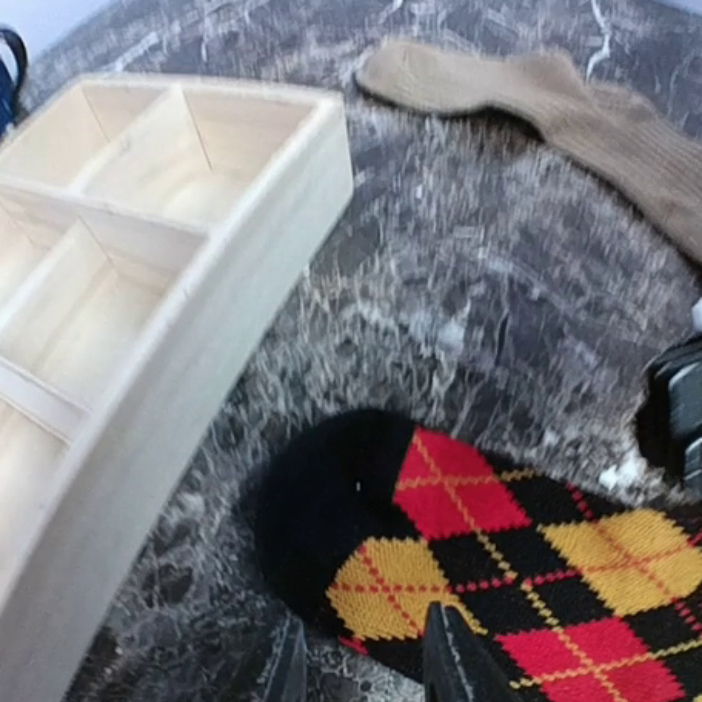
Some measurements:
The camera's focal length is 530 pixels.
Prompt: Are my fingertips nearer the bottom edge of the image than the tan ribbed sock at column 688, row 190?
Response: Yes

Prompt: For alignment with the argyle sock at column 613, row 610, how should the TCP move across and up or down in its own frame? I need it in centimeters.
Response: Right: 7.5 centimeters; down: 3.6 centimeters

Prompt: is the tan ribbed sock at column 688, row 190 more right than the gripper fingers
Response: Yes

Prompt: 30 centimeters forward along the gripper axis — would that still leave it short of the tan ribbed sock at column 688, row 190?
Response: No

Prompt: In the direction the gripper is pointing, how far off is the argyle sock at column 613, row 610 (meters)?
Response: 0.027 meters

